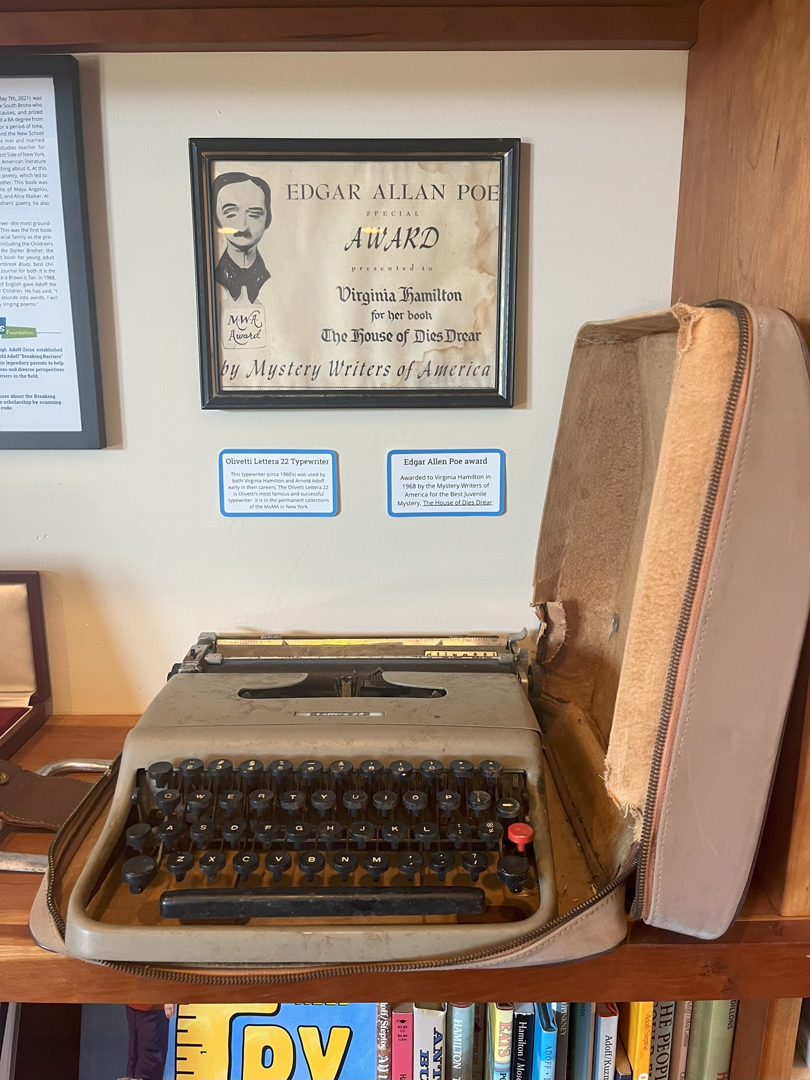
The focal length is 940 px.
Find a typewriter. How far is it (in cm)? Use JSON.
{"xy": [325, 807], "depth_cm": 55.8}
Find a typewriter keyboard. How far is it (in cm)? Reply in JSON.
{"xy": [332, 839], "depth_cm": 55.3}
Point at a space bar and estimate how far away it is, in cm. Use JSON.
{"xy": [315, 902], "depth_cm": 52.3}
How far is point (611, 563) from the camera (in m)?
0.711
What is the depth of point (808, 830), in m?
0.538
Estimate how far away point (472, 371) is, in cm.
75.2
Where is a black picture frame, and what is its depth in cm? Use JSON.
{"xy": [354, 151], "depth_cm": 71.3}
